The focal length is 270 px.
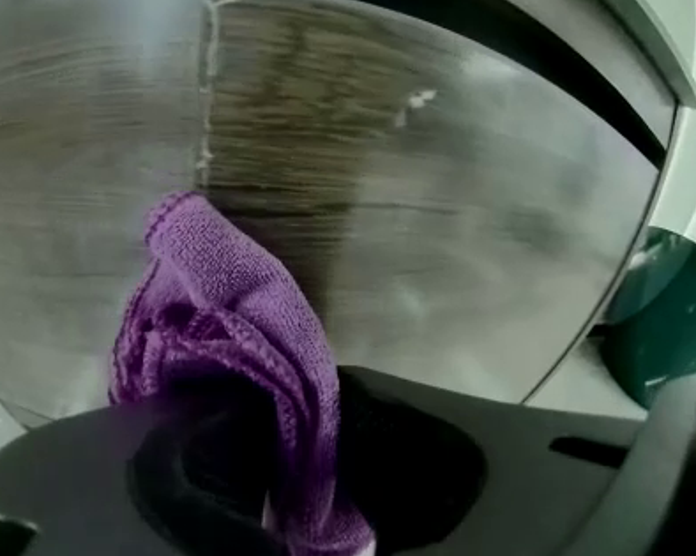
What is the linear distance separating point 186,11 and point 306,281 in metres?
0.13

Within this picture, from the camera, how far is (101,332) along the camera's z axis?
0.480 feet

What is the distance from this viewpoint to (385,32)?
63mm

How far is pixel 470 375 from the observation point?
221 millimetres

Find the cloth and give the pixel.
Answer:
(232, 345)

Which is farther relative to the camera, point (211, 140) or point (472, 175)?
point (472, 175)

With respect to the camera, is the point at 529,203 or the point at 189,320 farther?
the point at 529,203

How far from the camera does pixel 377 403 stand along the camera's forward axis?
0.08 metres

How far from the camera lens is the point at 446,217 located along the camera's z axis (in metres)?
0.11

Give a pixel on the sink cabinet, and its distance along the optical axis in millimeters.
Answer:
(426, 187), 101 millimeters

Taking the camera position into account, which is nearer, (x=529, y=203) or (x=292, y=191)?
(x=292, y=191)

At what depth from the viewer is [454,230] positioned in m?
0.12

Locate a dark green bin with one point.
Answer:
(675, 311)

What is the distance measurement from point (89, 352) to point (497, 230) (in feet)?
0.97

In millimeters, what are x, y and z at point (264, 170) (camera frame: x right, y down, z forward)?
(-26, -34, 77)

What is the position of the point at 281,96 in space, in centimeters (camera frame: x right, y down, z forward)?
(-1.8, -5.3, 6.5)

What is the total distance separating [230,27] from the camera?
0.05m

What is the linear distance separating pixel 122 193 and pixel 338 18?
12.6 centimetres

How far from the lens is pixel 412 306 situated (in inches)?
5.57
